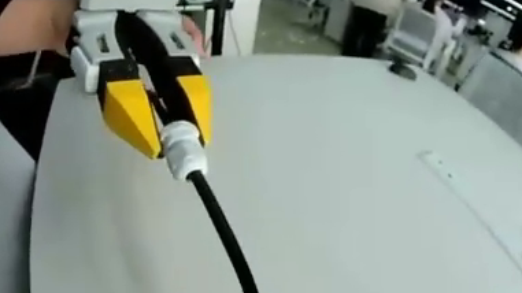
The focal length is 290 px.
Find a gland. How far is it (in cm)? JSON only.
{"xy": [187, 164], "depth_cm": 13.6}
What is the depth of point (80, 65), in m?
0.15
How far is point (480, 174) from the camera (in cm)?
44.2
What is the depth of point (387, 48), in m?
2.34
